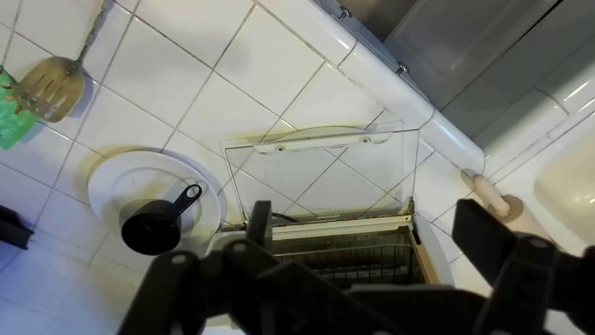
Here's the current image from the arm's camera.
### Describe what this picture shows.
A gripper is held over a tiled kitchen counter, in front of a small oven with its glass door open, with a plate and a slotted utensil lying nearby.

### camera to the spot at (182,225) distance pls
0.597 meters or so.

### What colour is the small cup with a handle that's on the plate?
Black

### how far between the slotted spatula at (54,88) and the spot at (163,189)
Close to 0.204 meters.

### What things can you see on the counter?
A slotted utensil, a plate, a small cup with a handle, and a toaster oven with its door open

### whether the slotted spatula at (54,88) is farther from the viewer than the spot at (163,189)
Yes or no?
no

